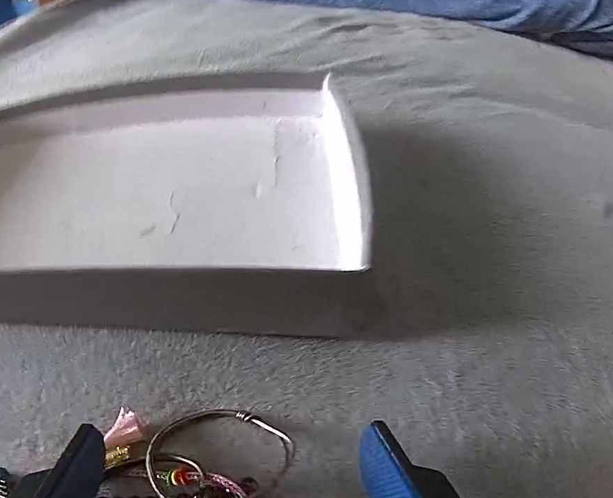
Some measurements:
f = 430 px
Along the camera's viewing axis, the surface at (99, 104) is 11.0 in out.
The surface at (64, 409) sits 5.2 in from the camera.
The camera is separated from the surface at (19, 65) by 18.7 in.
The surface at (125, 66) lies at roughly 16.4 in from the camera.
Between the surface at (405, 272) and the surface at (577, 166), the one lying at greater depth is the surface at (577, 166).
